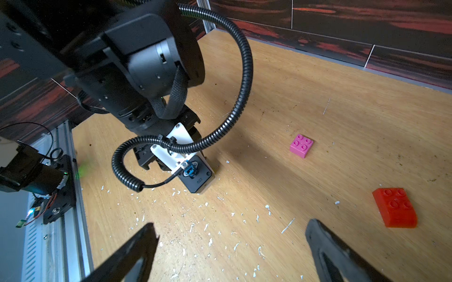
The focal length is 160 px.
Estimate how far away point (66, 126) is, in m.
0.61
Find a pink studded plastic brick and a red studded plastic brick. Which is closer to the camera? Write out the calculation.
Pink studded plastic brick: pixel (302, 144), depth ≈ 30.5 cm
Red studded plastic brick: pixel (394, 205), depth ≈ 22.1 cm
Compare the depths: 22.1 < 30.5
Closer: red studded plastic brick
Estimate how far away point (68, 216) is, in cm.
37.7
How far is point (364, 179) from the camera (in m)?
0.26
